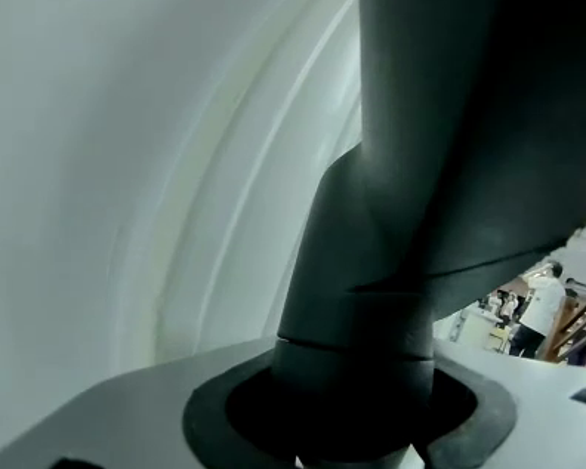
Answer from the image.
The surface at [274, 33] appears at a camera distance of 91 mm.
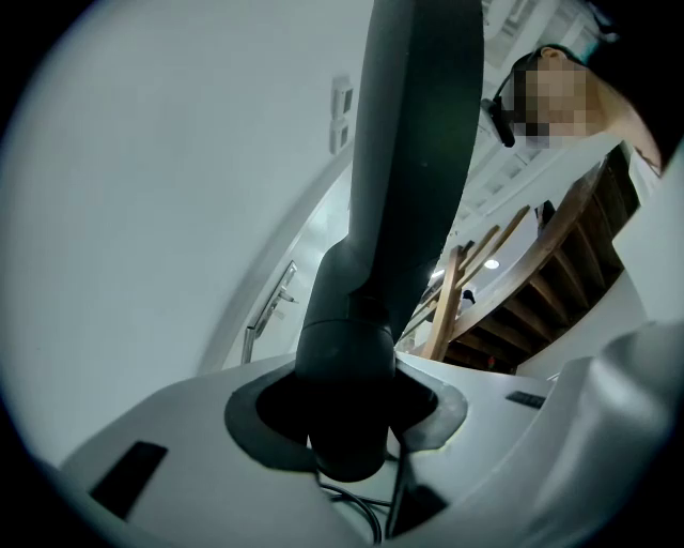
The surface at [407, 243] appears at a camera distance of 63 mm.
